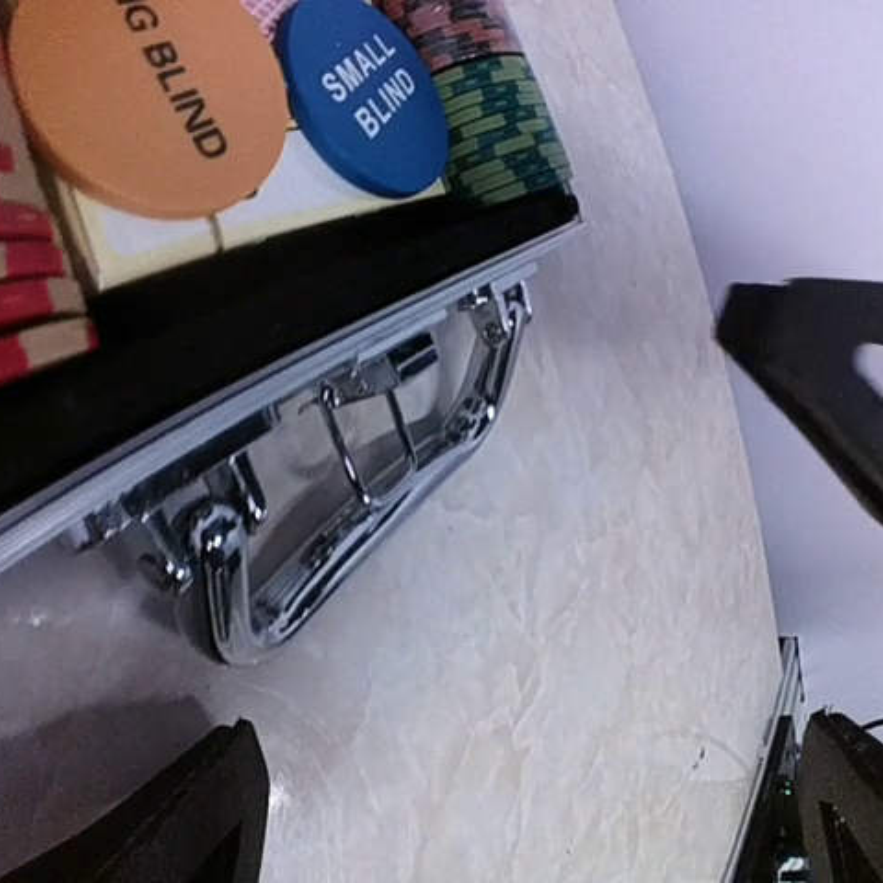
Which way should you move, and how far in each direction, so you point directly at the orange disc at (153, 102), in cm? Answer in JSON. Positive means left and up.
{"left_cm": 5, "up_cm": 10}

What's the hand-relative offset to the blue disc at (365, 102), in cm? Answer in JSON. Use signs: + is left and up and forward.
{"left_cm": 3, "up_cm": 10, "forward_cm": 7}

